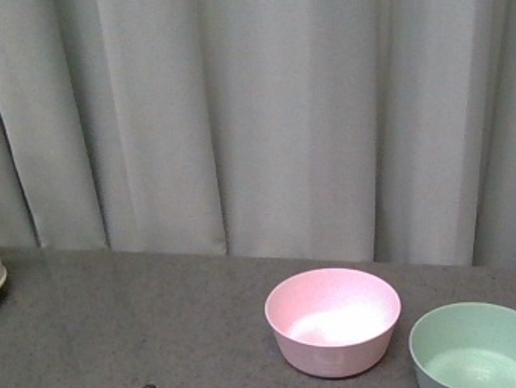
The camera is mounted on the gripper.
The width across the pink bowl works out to 114 mm.
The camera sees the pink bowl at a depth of 599 mm.
